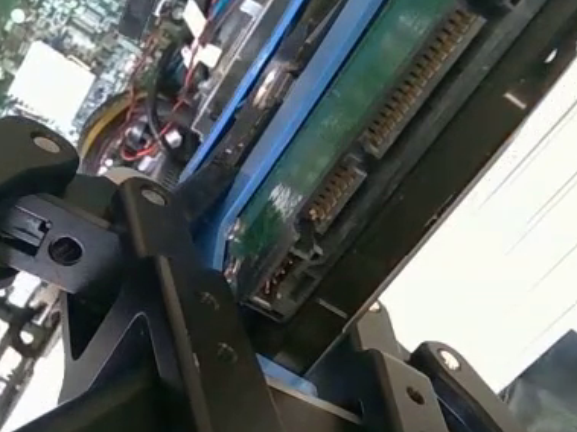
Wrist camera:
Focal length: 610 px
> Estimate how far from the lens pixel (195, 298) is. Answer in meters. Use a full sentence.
Seen from the camera, pixel (195, 298) lies at a depth of 0.090m.
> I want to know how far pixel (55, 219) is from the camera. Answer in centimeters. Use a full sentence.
Pixel (55, 219) is at a depth of 10.3cm.
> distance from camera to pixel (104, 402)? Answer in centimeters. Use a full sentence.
In camera coordinates, pixel (104, 402) has a depth of 7.3cm.
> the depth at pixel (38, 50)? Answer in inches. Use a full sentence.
The distance from the camera to pixel (38, 50) is 15.4in.
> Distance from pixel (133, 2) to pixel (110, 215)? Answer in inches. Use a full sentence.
The segment joining pixel (110, 215) and pixel (133, 2) has a length of 4.5in.
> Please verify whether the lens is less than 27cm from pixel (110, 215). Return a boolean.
true
